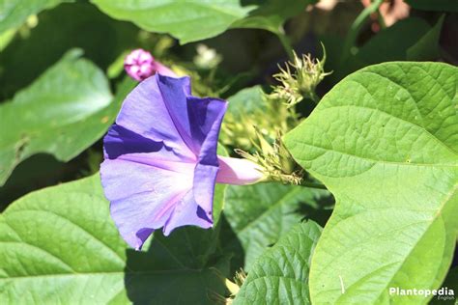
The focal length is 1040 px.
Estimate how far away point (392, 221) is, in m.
0.400
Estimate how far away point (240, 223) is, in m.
0.504
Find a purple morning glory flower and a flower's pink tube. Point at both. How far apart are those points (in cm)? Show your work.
Purple morning glory flower: at (166, 160), depth ≈ 42.3 cm
Flower's pink tube: at (238, 172), depth ≈ 42.4 cm
Offset across the image ≈ 2.9 cm
Depth offset = 42.4 − 42.3 = 0.1 cm
Total distance = √(offset across the image² + depth offset²) = √(2.9² + 0.1²) = 2.9 cm
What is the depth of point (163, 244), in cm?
46.8
